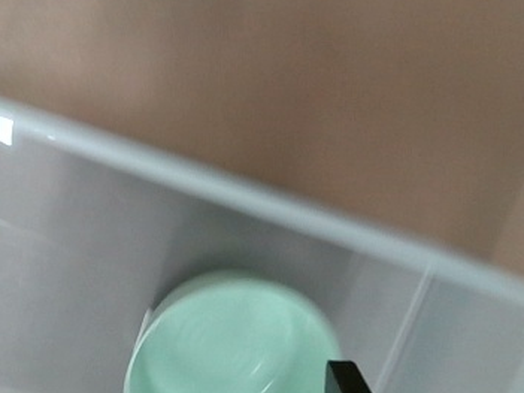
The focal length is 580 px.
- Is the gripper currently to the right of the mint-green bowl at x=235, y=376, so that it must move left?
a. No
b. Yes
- a
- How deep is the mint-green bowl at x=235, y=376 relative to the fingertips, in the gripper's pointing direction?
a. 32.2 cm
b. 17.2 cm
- b
